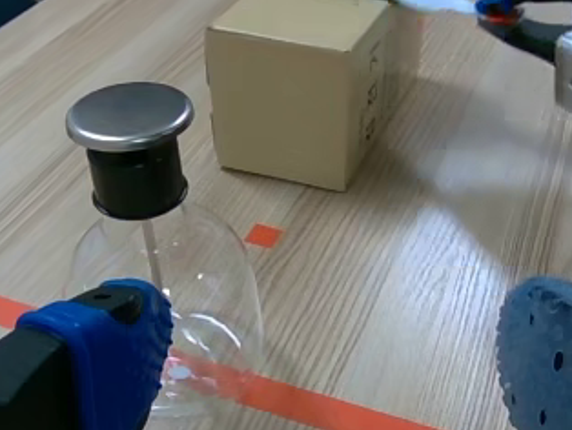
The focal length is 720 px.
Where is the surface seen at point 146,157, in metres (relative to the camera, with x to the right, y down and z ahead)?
(-0.053, -0.021, 0.275)

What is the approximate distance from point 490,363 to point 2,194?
349 millimetres

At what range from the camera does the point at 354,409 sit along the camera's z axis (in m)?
0.35

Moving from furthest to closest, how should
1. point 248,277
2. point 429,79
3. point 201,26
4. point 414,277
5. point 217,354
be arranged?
1. point 201,26
2. point 429,79
3. point 414,277
4. point 217,354
5. point 248,277

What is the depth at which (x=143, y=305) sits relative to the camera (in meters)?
0.12

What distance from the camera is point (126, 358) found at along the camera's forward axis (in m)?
0.12

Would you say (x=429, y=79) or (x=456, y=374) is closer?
(x=456, y=374)

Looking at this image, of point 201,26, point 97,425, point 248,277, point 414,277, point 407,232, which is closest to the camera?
point 97,425

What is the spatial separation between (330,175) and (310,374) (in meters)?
0.16

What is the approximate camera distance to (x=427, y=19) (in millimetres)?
693

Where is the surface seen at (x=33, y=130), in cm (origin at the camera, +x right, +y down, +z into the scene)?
(-20.0, -6.6, 57.2)

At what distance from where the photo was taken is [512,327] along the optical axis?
127 millimetres

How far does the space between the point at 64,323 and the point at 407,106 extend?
49.5 cm

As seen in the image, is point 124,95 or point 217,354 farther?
point 217,354

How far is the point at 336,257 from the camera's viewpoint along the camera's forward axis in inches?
17.31

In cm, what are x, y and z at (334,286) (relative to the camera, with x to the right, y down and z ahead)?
(2.8, 4.3, 41.9)

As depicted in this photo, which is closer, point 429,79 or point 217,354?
point 217,354

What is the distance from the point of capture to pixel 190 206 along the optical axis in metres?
0.32

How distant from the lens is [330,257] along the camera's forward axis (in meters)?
0.44

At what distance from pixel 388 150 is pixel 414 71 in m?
0.10

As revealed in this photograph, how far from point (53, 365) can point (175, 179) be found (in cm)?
19.8

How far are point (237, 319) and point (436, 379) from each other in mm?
107

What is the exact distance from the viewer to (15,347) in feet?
0.33
